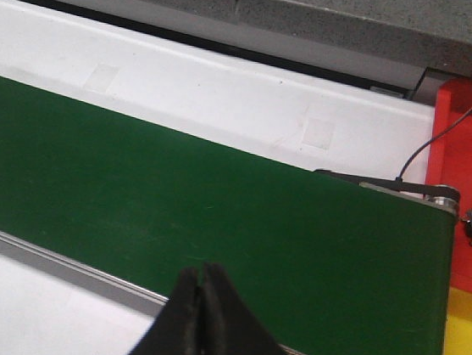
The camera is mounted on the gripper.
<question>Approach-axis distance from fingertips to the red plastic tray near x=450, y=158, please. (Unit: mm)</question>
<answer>332 mm</answer>
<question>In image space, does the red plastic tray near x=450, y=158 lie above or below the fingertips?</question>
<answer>above</answer>
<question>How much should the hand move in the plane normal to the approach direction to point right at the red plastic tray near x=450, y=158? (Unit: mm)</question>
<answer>262 mm right, then 60 mm down</answer>
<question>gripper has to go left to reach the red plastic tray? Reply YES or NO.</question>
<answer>NO</answer>
